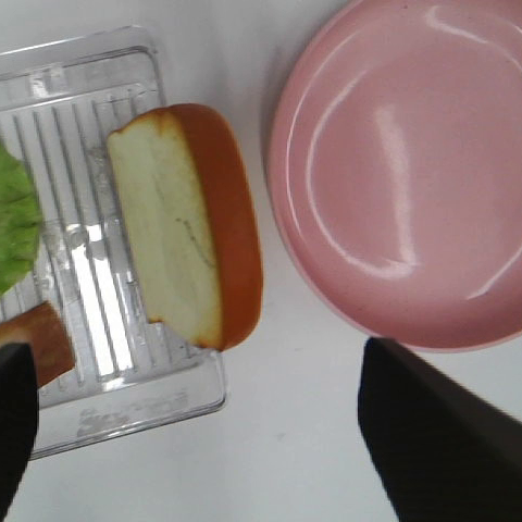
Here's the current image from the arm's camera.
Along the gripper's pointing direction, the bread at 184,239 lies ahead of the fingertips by 9.4 cm.
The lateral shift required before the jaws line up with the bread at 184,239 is 0.4 cm left.
